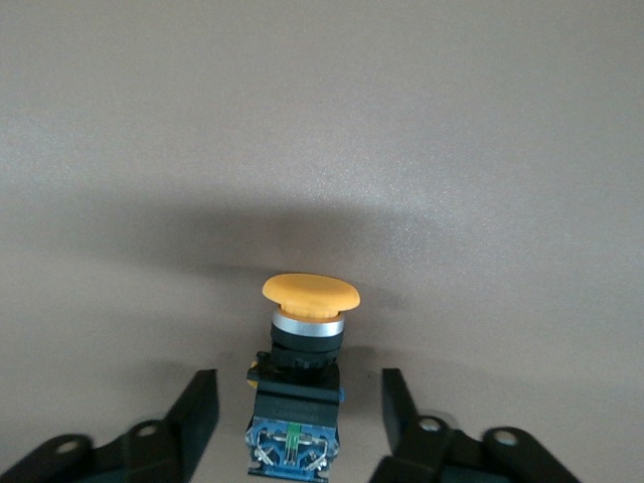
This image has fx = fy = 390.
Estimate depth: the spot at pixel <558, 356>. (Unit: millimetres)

179 millimetres

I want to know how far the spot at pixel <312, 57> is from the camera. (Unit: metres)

0.170 metres

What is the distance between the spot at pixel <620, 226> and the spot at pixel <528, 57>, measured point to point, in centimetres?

8.7 centimetres

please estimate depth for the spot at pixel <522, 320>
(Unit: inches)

7.0 inches

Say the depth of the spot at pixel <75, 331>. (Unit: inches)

7.0 inches

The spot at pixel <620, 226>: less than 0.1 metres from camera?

no

